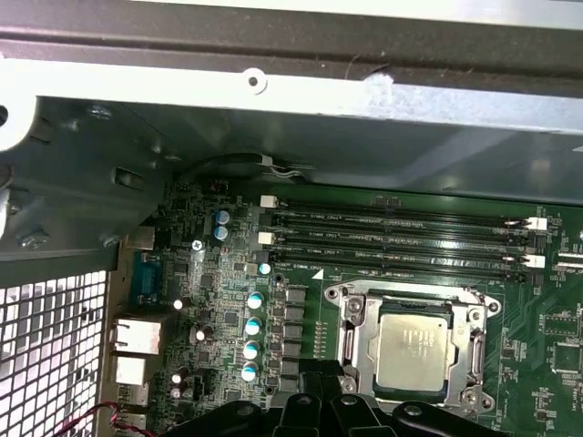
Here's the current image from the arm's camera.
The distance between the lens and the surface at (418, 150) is 13.1cm.
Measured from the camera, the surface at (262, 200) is 19.7cm away.
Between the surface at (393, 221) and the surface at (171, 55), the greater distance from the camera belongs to the surface at (393, 221).
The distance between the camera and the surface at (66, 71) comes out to 6.7cm.
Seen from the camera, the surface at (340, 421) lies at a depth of 9.6cm.
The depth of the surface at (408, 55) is 6.4cm.
